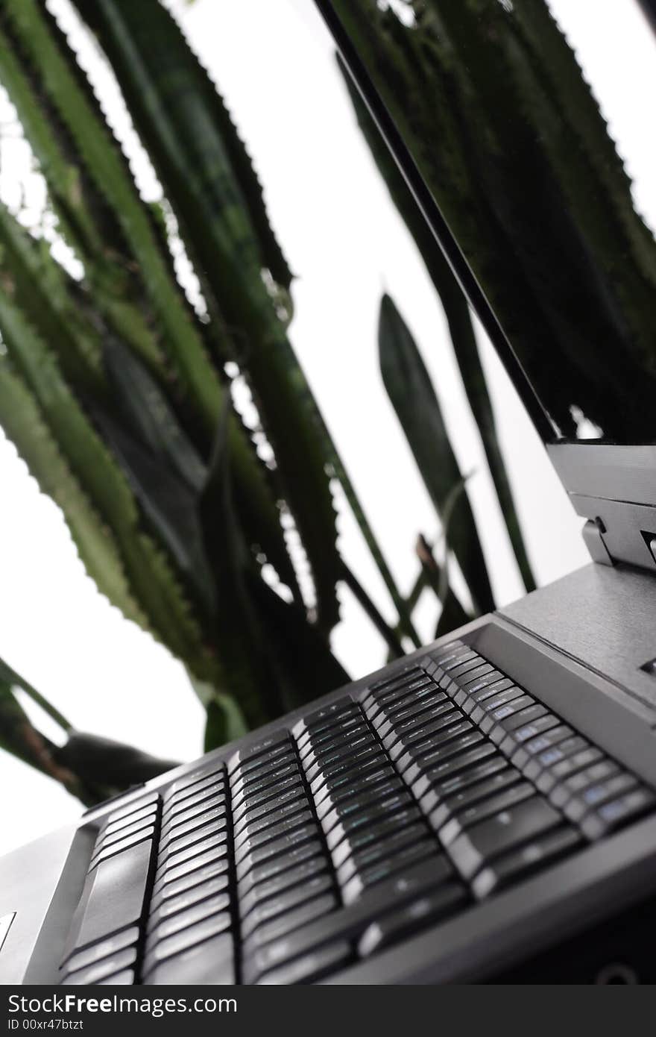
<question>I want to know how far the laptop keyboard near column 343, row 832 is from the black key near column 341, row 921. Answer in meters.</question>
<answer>That's roughly 0.026 meters.</answer>
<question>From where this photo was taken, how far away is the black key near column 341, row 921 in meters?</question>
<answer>It's about 0.241 meters away.</answer>
